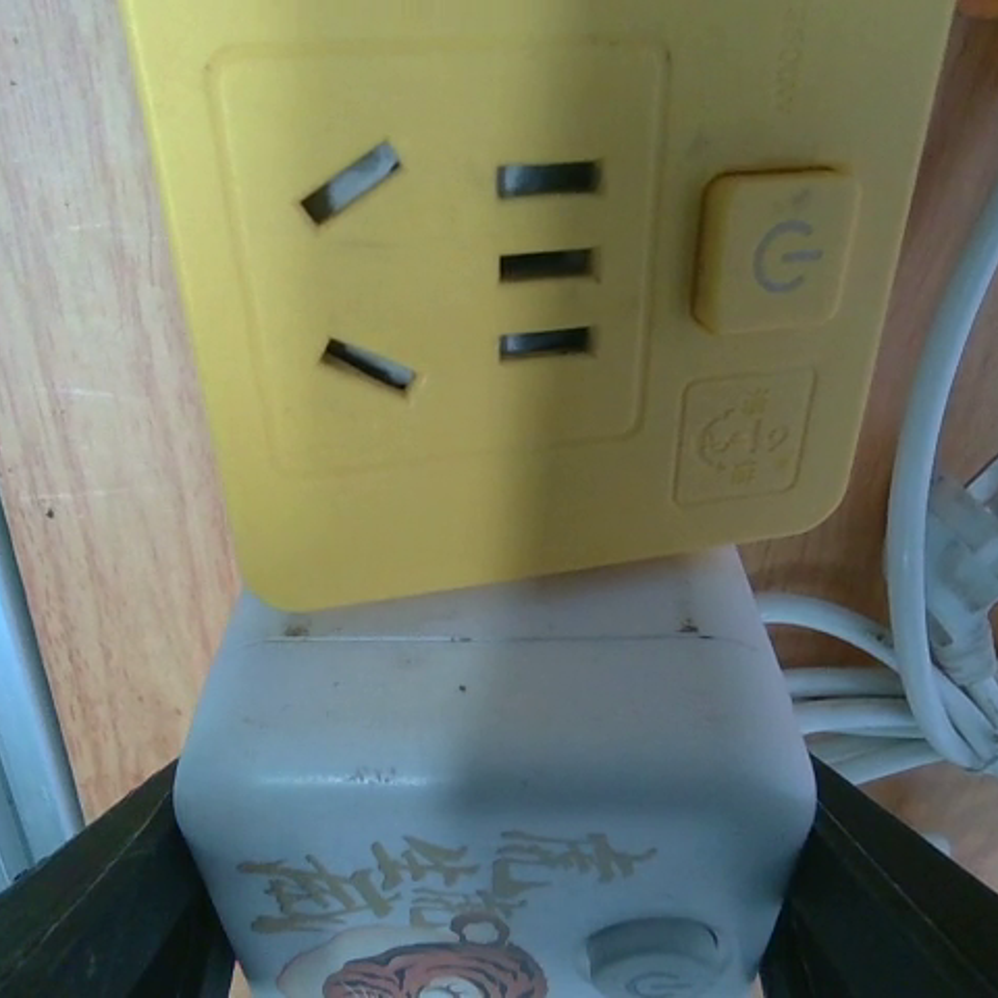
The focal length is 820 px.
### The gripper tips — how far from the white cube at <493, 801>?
roughly 2.9 centimetres

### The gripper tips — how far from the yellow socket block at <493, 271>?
roughly 6.1 centimetres

